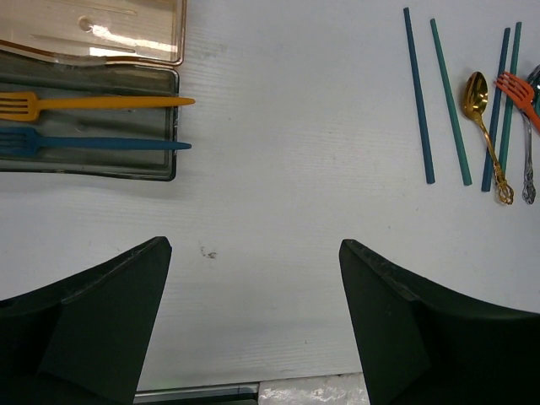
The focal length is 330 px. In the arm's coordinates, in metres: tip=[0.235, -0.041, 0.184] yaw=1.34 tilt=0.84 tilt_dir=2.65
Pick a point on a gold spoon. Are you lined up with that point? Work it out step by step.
Gold spoon: at (475, 97)
Where the gripper would land if lowered straight down: (212, 210)
Offset right in the picture ≈ 0.280 m
Offset up in the picture ≈ 0.120 m
Picture right, in the arm's axes = (cos(yaw), sin(yaw)) = (cos(1.34), sin(1.34)) = (0.229, 0.973)
Picture up, in the arm's axes = (-sin(yaw), cos(yaw)) = (-0.973, 0.229)
Move = offset right · picture right + offset up · picture up = 0.280 · (0.229, 0.973) + 0.120 · (-0.973, 0.229) = (-0.053, 0.300) m
Goal = tip + move = (0.235, -0.041) + (-0.053, 0.300) = (0.182, 0.259) m
Length of the move = √((-0.053)² + 0.300²) = 0.305 m
Lined up (within 0.02 m)? 0.305 ≥ 0.02, so no
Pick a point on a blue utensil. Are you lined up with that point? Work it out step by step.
Blue utensil: at (23, 143)
Where the gripper would land if lowered straight down: (212, 210)
Offset right in the picture ≈ -0.150 m
Offset up in the picture ≈ 0.057 m
Picture right, in the arm's axes = (cos(yaw), sin(yaw)) = (cos(1.34), sin(1.34)) = (0.229, 0.973)
Picture up, in the arm's axes = (-sin(yaw), cos(yaw)) = (-0.973, 0.229)
Move = offset right · picture right + offset up · picture up = -0.150 · (0.229, 0.973) + 0.057 · (-0.973, 0.229) = (-0.090, -0.133) m
Goal = tip + move = (0.235, -0.041) + (-0.090, -0.133) = (0.145, -0.174) m
Length of the move = √((-0.090)² + (-0.133)²) = 0.161 m
Lined up (within 0.02 m)? 0.161 ≥ 0.02, so no
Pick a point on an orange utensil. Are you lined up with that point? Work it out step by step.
Orange utensil: at (515, 86)
Where the gripper would land if lowered straight down: (212, 210)
Offset right in the picture ≈ 0.339 m
Offset up in the picture ≈ 0.138 m
Picture right, in the arm's axes = (cos(yaw), sin(yaw)) = (cos(1.34), sin(1.34)) = (0.229, 0.973)
Picture up, in the arm's axes = (-sin(yaw), cos(yaw)) = (-0.973, 0.229)
Move = offset right · picture right + offset up · picture up = 0.339 · (0.229, 0.973) + 0.138 · (-0.973, 0.229) = (-0.057, 0.361) m
Goal = tip + move = (0.235, -0.041) + (-0.057, 0.361) = (0.178, 0.320) m
Length of the move = √((-0.057)² + 0.361²) = 0.365 m
Lined up (within 0.02 m)? 0.365 ≥ 0.02, so no
